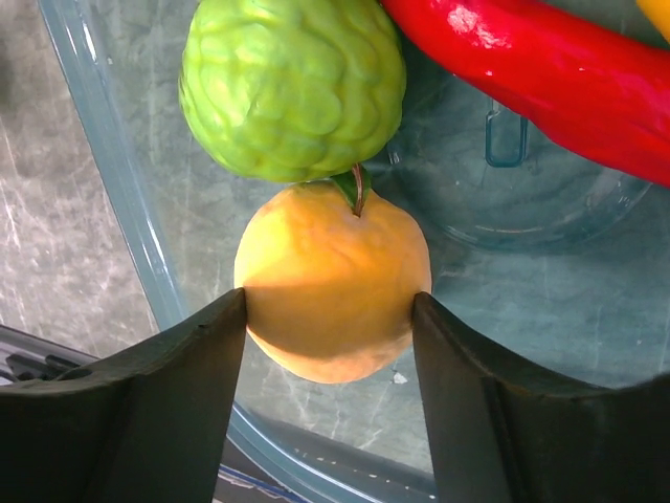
If the bumpy green fruit near (291, 84) were shoved sideways into the red chili near (544, 68), which side of the bumpy green fruit near (291, 84) would take the hit, right or left, as the camera sees it? Answer: right
Nudge the red chili near (544, 68) a little rightward in the picture: are the orange near (330, 283) and the red chili near (544, 68) then further apart or closer together? Answer: further apart
